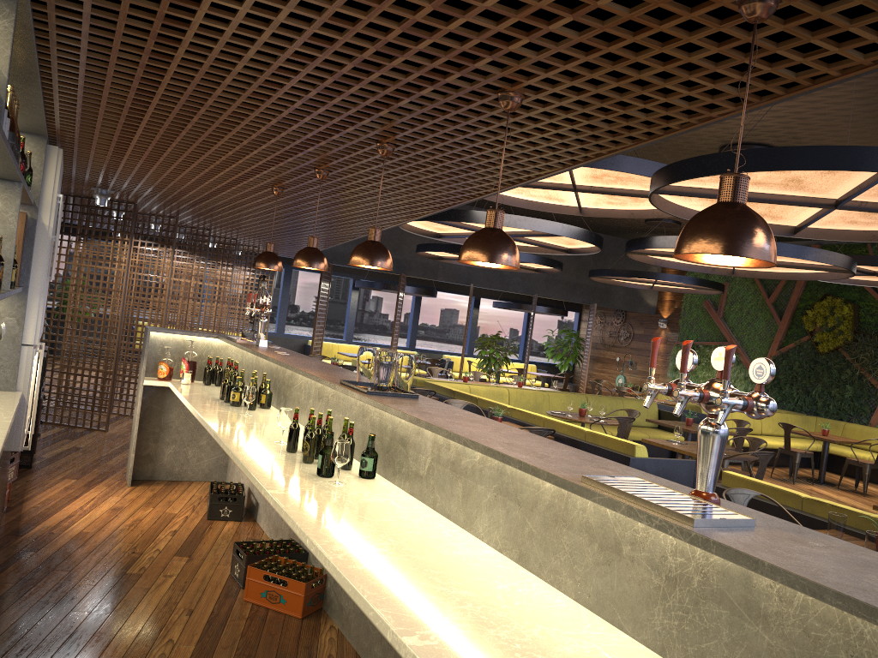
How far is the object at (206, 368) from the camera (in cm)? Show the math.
Endpoints: (208, 356), (206, 385)
Real span: about 26.5 cm
Apparent span = sqrt((208 - 206)^2 + (385 - 356)^2) = 29 px
Focal length: about 760 px
Distance from the camera = focal length * real span / apparent span = 760 * 26.5 / 29 = 694.5 cm
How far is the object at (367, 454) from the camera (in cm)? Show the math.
Endpoints: (372, 433), (366, 479)
Real span: about 23.8 cm
Apparent span = sqrt((372 - 366)^2 + (479 - 433)^2) = 46 px
Distance from the camera = focal length * real span / apparent span = 760 * 23.8 / 46 = 393.2 cm
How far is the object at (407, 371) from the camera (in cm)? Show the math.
Endpoints: (408, 352), (404, 390)
Real span: about 19.3 cm
Apparent span = sqrt((408 - 404)^2 + (390 - 352)^2) = 38 px
Distance from the camera = focal length * real span / apparent span = 760 * 19.3 / 38 = 386.0 cm
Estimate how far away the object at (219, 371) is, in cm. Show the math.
Endpoints: (218, 357), (218, 386)
Real span: about 26.9 cm
Apparent span = 386 - 357 = 29 px
Distance from the camera = focal length * real span / apparent span = 760 * 26.9 / 29 = 705.0 cm
